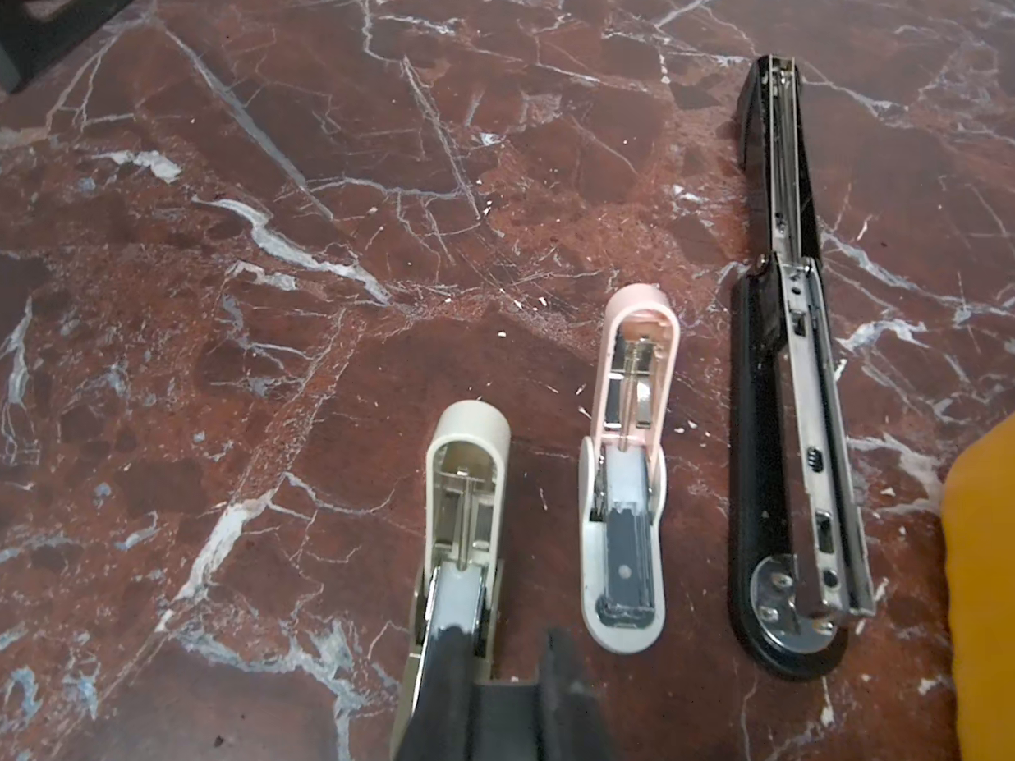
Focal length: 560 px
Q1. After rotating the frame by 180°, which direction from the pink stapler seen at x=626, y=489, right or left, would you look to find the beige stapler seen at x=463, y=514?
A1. right

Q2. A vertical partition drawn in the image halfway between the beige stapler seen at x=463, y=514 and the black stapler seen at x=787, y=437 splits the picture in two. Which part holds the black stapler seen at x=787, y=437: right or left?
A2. right

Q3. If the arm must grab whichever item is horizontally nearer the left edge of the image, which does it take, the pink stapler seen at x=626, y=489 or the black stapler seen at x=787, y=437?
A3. the pink stapler

